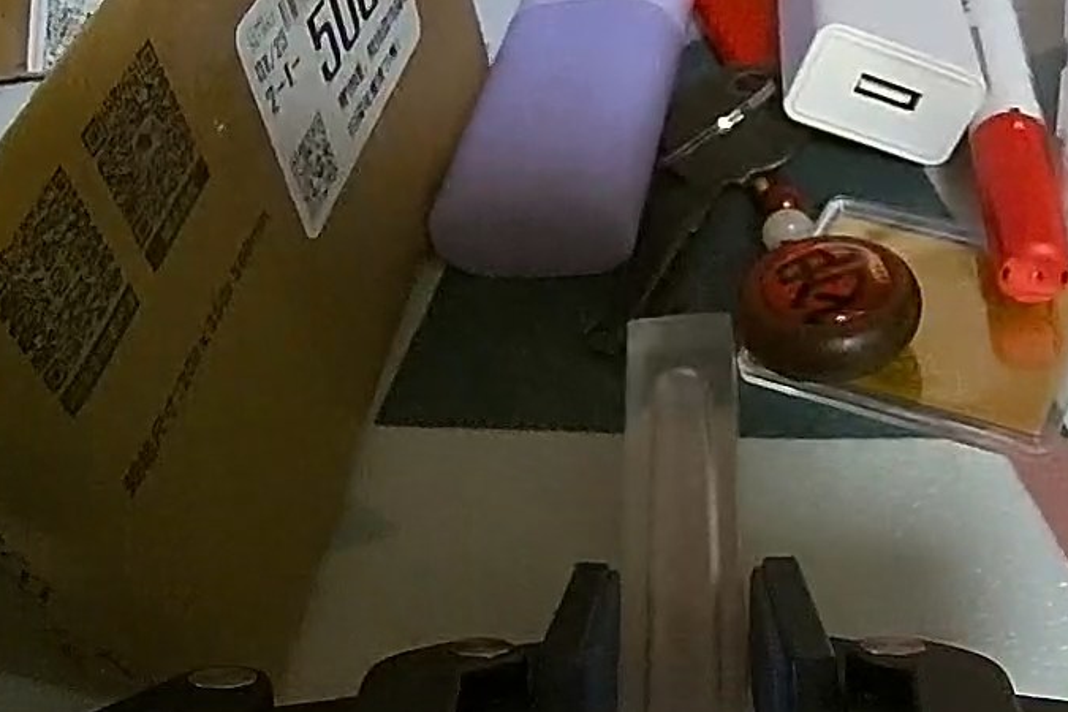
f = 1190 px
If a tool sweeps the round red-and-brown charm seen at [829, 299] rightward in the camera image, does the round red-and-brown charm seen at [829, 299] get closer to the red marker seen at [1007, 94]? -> yes
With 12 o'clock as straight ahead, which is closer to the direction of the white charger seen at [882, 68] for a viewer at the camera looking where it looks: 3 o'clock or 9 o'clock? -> 3 o'clock
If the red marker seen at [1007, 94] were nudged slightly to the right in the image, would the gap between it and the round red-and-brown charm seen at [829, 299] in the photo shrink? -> no
